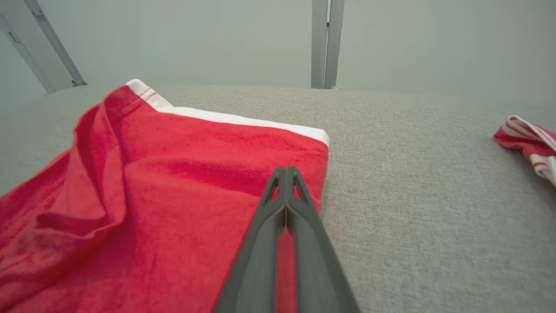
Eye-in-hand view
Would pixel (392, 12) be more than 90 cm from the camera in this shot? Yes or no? no
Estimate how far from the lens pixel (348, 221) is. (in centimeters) Looks like 14.8 cm.
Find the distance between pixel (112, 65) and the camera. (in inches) Its depth is about 27.3 in.
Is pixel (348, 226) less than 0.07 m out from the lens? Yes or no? no
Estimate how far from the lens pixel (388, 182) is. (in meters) 0.169 m, roughly.
